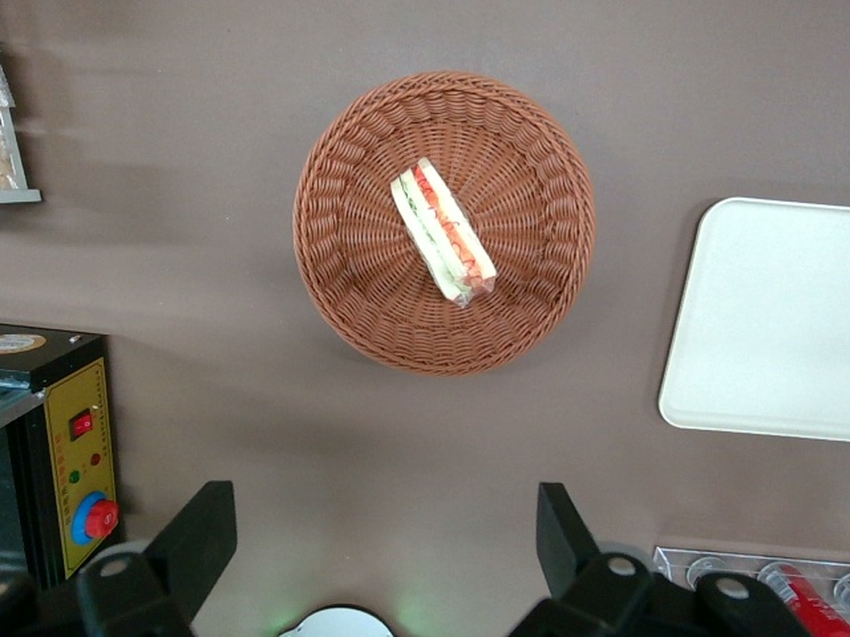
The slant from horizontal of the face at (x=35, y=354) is 89 degrees.
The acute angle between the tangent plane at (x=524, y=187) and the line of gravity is 89 degrees.
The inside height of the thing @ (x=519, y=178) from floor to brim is 4.5 cm.
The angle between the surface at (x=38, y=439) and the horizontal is 79 degrees.
